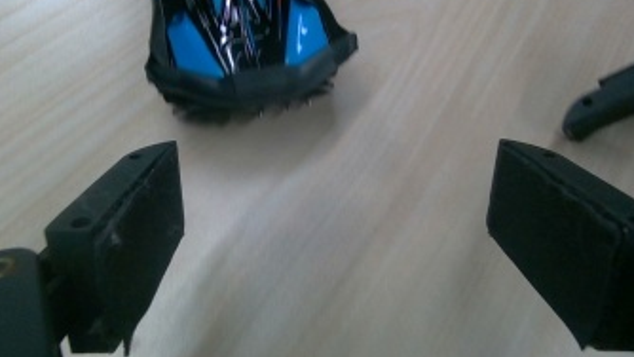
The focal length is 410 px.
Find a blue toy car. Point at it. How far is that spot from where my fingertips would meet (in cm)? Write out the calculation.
Where the fingertips would meet: pixel (331, 166), depth ≈ 11.4 cm
Blue toy car: pixel (253, 46), depth ≈ 13.7 cm
Ahead = object depth - fingertip depth = 13.7 - 11.4 = 2.3 cm
Right of the fingertips ≈ -2.4 cm
Down from the fingertips ≈ -3.8 cm
Distance = √(ahead² + right² + down²) = √(2.3² + (-2.4)² + (-3.8)²) = 5.0 cm
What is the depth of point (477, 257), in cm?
13.8
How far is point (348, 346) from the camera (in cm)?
12.3
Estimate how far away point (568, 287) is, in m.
0.07
